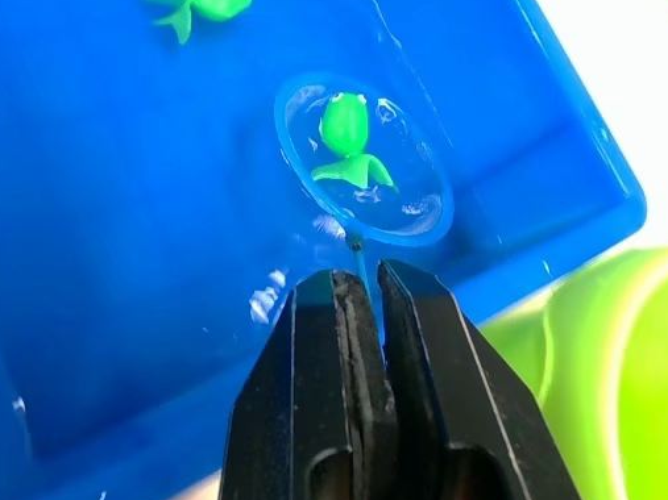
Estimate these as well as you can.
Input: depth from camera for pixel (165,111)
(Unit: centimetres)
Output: around 18.7 centimetres
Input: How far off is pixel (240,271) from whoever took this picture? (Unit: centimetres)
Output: around 17.9 centimetres
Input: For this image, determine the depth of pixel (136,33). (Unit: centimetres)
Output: around 19.2 centimetres
